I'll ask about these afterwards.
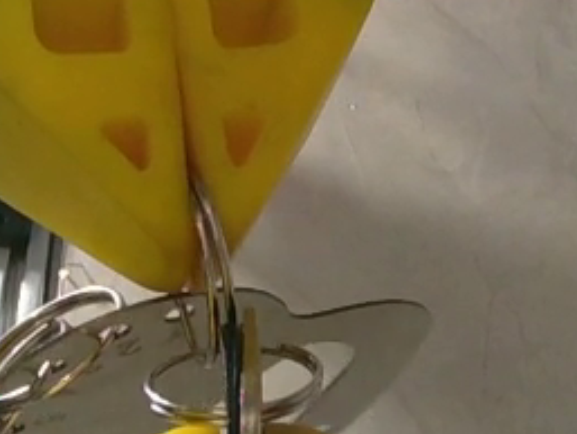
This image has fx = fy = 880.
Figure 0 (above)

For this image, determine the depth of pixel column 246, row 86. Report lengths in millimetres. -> around 94 mm
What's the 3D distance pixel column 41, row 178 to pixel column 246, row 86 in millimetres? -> around 25 mm
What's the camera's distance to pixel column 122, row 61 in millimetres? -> around 90 mm
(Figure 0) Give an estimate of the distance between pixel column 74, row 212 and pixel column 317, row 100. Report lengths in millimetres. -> around 30 mm
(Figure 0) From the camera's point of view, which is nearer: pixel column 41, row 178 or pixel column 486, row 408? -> pixel column 41, row 178
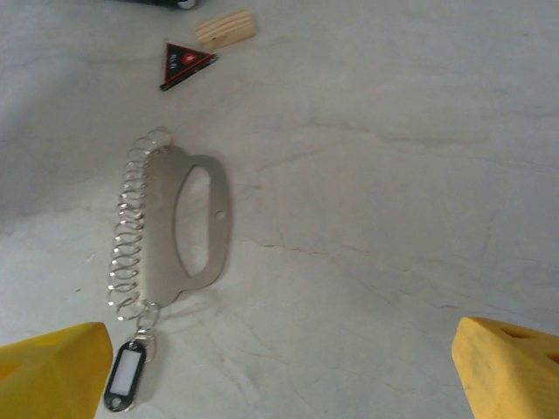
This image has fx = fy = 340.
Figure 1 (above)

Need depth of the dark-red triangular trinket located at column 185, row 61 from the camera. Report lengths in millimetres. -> around 359 mm
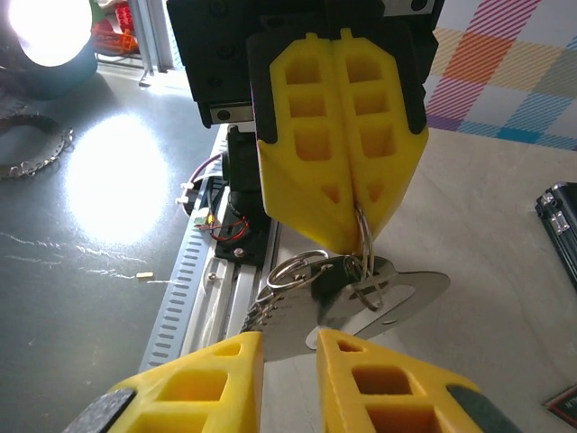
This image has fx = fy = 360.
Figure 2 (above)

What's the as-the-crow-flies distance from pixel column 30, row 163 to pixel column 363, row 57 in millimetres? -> around 608 mm
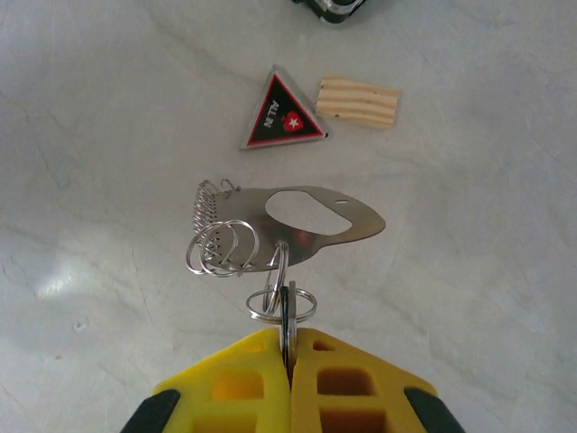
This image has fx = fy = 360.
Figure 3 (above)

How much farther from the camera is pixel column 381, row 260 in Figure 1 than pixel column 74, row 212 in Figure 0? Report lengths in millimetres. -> 168 mm
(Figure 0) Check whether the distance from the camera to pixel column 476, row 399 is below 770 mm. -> yes
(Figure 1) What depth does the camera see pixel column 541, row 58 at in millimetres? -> around 316 mm
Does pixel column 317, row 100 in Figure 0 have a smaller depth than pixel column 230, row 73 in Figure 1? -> yes
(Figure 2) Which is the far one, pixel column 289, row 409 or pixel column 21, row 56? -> pixel column 21, row 56
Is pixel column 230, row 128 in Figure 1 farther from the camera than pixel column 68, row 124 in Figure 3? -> yes
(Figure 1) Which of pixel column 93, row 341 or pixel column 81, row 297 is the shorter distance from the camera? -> pixel column 93, row 341
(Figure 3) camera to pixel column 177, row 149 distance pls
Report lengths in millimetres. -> around 268 mm
